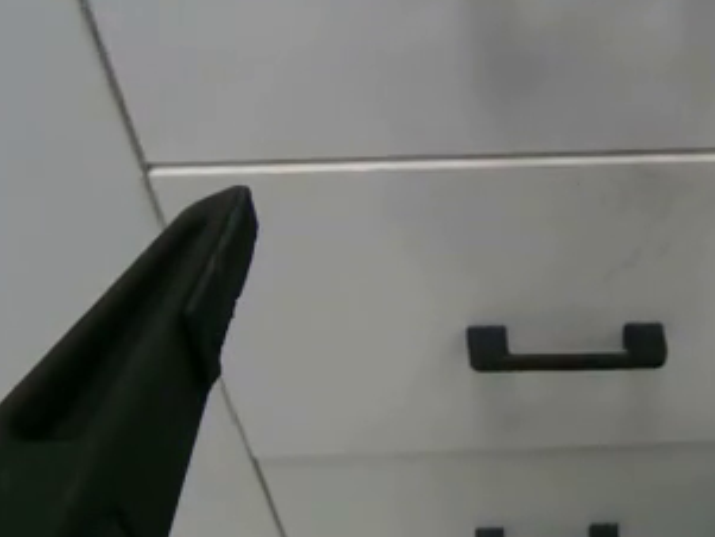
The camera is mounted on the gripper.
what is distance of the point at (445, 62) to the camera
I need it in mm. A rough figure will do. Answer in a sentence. The image puts the point at (445, 62) at a depth of 264 millimeters.
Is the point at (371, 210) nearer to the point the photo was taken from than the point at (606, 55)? No.
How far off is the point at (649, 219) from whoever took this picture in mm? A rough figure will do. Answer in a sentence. The point at (649, 219) appears at a camera distance of 301 millimeters.
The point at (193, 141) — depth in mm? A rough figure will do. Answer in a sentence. Seen from the camera, the point at (193, 141) lies at a depth of 293 millimeters.
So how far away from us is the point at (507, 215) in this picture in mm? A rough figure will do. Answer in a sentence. The estimated depth of the point at (507, 215) from the camera is 304 millimeters.
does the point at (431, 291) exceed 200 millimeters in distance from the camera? Yes.
